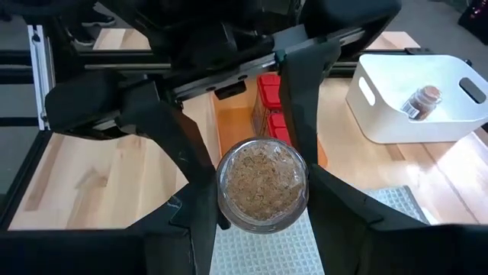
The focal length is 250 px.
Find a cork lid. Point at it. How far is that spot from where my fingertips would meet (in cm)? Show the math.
Where the fingertips would meet: at (267, 178), depth ≈ 10.9 cm
Cork lid: at (263, 183), depth ≈ 9.3 cm
Ahead = object depth − fingertip depth = 9.3 − 10.9 = -1.6 cm
Right of the fingertips ≈ -0.3 cm
Down from the fingertips ≈ -0.1 cm
Total distance = √(ahead² + right² + down²) = √((-1.6)² + (-0.3)² + (-0.1)²) = 1.6 cm
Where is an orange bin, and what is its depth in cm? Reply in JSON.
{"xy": [237, 130], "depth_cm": 40.1}
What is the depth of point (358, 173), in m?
0.37
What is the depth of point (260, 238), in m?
0.29
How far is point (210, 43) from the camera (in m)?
0.13
